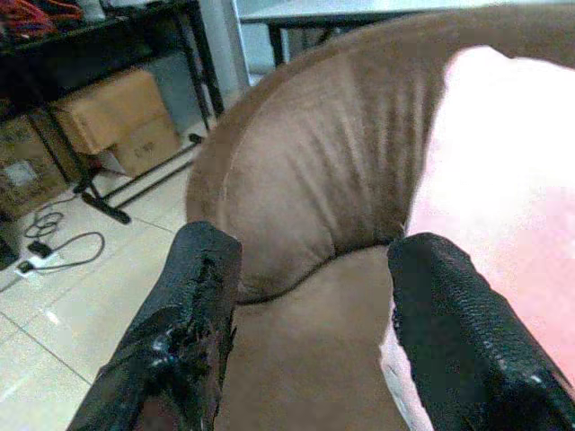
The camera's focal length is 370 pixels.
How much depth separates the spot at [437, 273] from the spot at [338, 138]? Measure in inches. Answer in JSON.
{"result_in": 20.4}
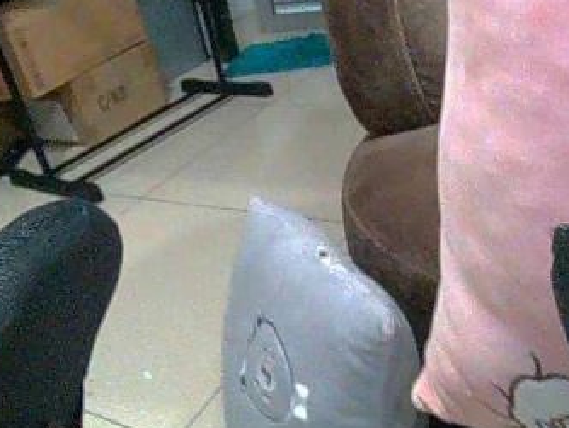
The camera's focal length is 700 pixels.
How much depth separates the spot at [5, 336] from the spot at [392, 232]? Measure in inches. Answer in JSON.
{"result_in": 20.4}
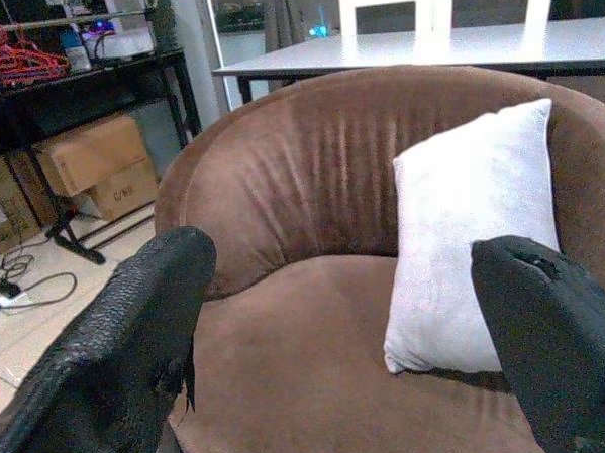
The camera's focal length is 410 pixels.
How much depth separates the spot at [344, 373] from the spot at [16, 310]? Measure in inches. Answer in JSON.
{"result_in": 35.2}
